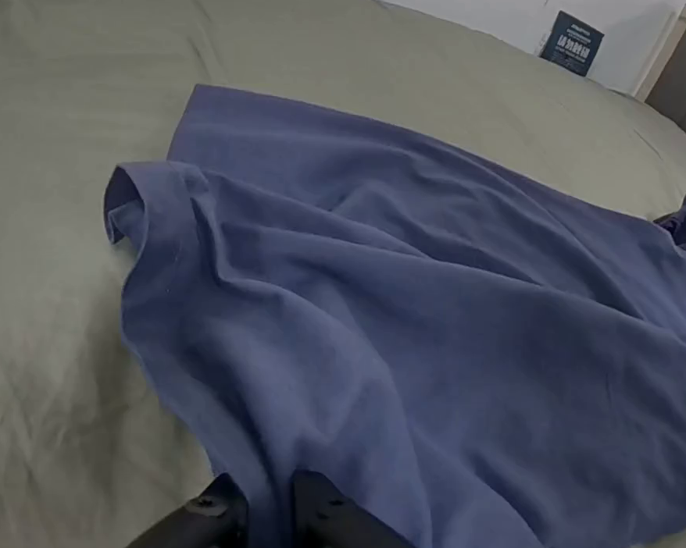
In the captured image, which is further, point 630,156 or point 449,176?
point 630,156

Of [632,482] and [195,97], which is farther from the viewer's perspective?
[195,97]

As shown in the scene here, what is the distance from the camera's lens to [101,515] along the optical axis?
0.374 feet

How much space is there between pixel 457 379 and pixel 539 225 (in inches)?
6.24

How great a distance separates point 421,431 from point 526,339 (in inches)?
2.79

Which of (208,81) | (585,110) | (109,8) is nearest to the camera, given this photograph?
(208,81)

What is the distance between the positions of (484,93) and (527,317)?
390mm

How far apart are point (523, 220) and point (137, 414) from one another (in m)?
0.26

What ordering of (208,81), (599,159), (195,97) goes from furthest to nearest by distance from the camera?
(599,159) → (208,81) → (195,97)

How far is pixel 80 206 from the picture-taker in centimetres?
19.0

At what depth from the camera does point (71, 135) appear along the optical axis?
0.22 meters

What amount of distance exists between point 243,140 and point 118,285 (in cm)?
12.3

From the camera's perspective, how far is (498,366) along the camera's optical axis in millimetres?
192

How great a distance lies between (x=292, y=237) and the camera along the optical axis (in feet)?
0.62

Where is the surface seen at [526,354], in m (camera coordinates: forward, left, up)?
(0.196, -0.086, -0.036)

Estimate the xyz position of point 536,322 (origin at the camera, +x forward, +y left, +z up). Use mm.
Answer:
(198, -92, -22)

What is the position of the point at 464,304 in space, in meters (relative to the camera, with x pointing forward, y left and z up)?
(0.193, -0.054, -0.013)

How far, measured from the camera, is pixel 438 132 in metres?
0.36

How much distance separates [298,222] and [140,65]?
220 mm

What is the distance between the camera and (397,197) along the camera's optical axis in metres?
0.27

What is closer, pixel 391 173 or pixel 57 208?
pixel 57 208

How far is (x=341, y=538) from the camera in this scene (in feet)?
0.23

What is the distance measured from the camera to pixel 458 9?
87.8cm
